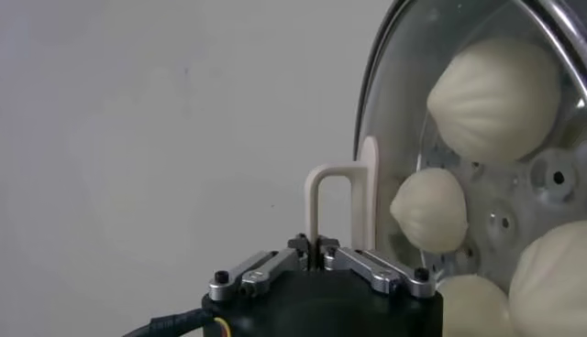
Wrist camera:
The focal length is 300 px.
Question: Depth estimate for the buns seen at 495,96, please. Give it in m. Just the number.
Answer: 0.162

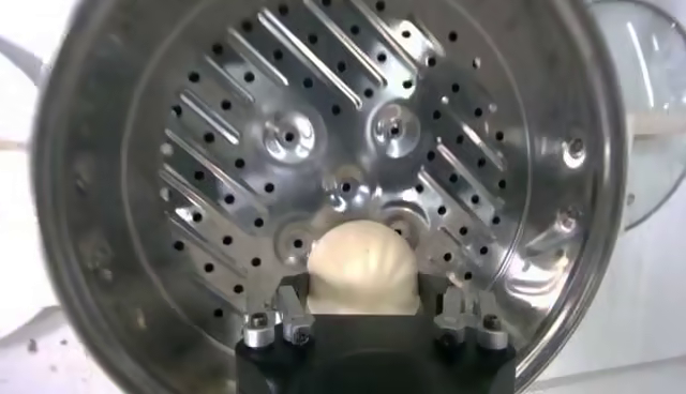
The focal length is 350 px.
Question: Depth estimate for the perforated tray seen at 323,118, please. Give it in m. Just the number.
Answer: 0.234

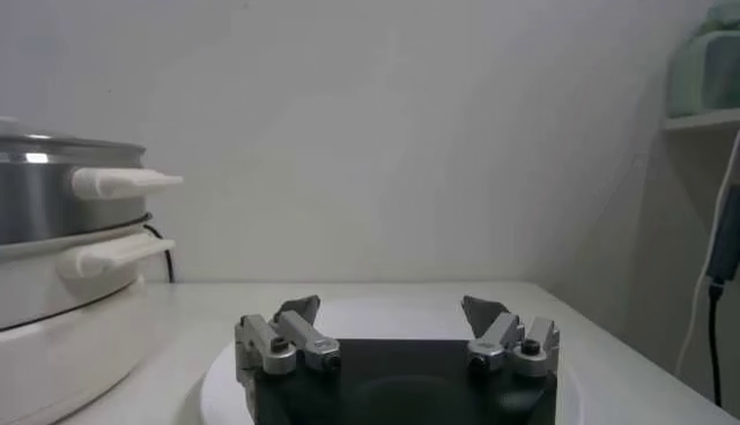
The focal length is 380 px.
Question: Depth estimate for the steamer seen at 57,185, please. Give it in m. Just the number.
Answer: 0.277

